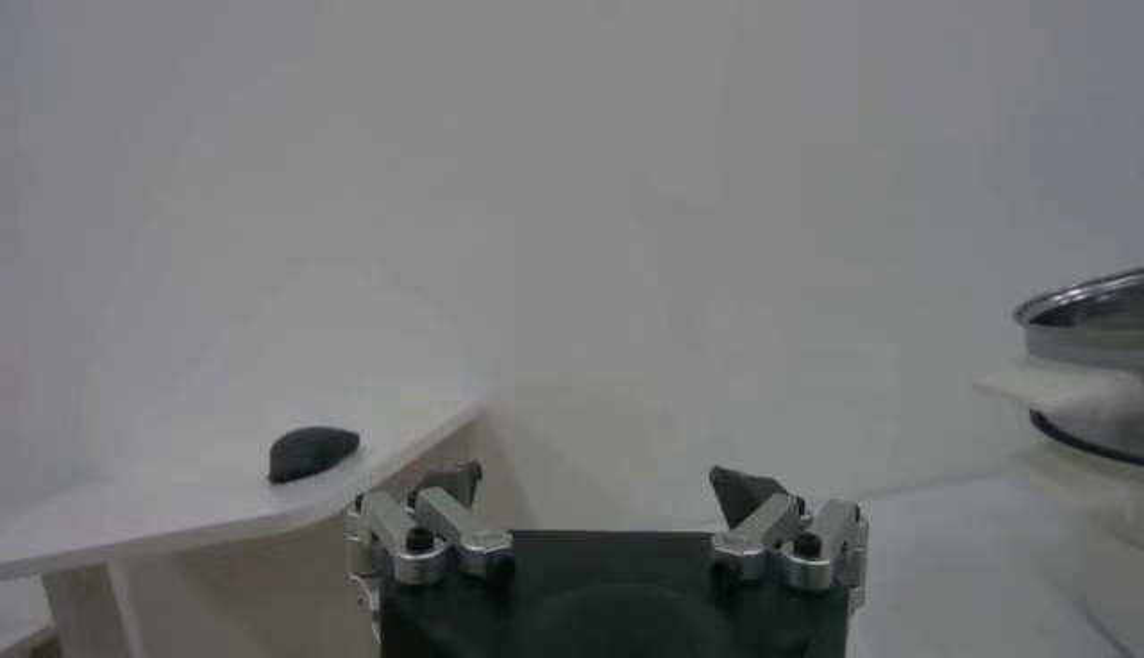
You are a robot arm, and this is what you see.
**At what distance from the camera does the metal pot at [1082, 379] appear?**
Maybe 0.321 meters.

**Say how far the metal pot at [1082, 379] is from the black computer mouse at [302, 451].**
~0.591 meters

